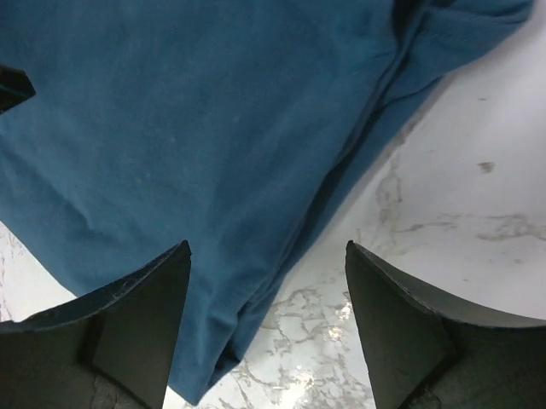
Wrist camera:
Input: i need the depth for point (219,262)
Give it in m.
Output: 0.163
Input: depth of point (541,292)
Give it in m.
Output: 0.137
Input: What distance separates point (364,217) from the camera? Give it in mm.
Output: 158
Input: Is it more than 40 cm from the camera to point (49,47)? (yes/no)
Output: no
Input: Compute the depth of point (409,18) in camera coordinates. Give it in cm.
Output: 11.2
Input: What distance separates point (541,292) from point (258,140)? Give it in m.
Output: 0.134
